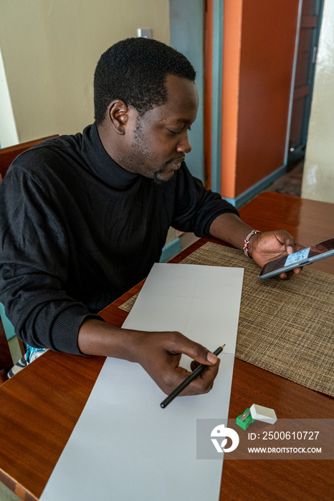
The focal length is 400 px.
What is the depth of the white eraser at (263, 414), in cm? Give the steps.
Edge pixels: (249, 410), (277, 418)
Actual size ≈ 4.1 cm
Apparent size = sqrt((277 - 249)^2 + (418 - 410)^2) = 29 px
Distance from the camera = focal length * actual size / apparent size = 400 * 4.1 / 29 = 56.6 cm
